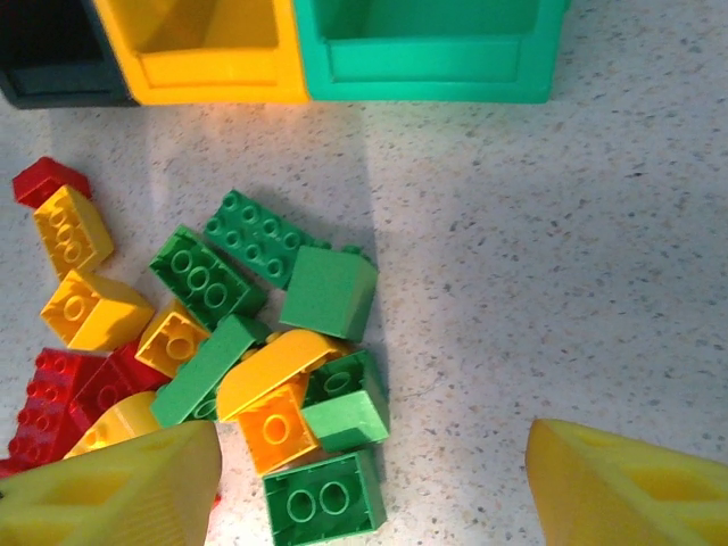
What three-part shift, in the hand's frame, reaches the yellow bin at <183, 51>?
4.2 in to the left / 3.0 in up / 8.4 in forward.
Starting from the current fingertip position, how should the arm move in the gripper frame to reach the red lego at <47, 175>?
8.2 in to the left / 0.2 in up / 8.5 in forward.
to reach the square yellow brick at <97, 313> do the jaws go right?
No.
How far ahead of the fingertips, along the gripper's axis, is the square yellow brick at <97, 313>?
~5.1 in.
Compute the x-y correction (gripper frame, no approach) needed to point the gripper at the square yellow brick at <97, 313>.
5.6 in to the left / 1.9 in down.
